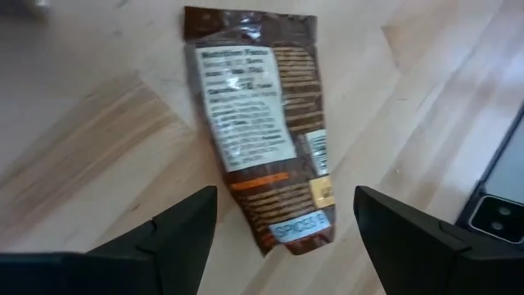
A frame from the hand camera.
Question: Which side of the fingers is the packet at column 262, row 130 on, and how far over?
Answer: Left: 0.4 inches.

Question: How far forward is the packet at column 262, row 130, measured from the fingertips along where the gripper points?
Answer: 1.3 inches.

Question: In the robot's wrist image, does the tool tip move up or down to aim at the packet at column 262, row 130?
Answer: Up.

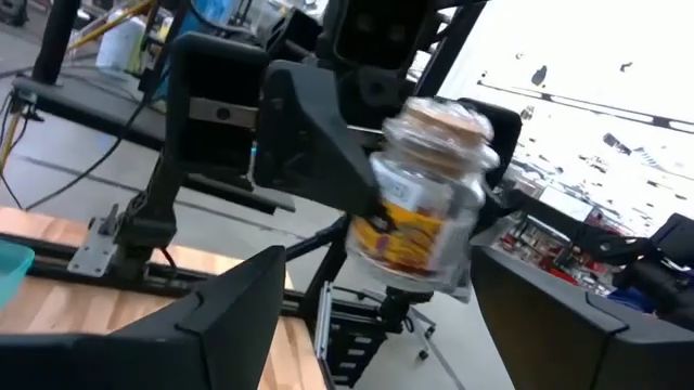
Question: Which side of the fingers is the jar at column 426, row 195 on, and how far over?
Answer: Right: 0.5 inches.

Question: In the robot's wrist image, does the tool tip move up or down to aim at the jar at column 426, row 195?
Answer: Up.

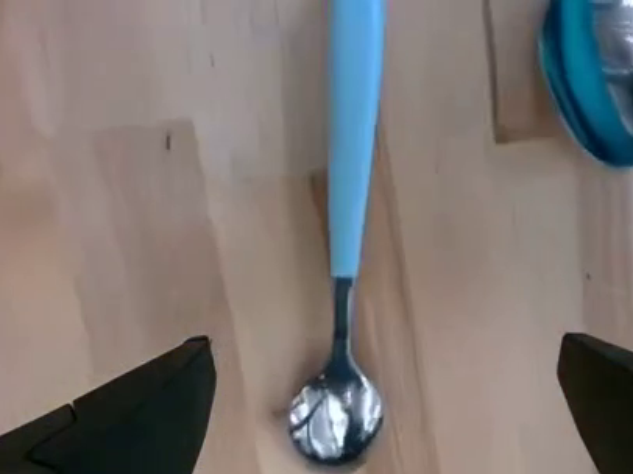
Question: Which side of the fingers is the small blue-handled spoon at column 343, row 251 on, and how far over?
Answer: Left: 0.5 inches.

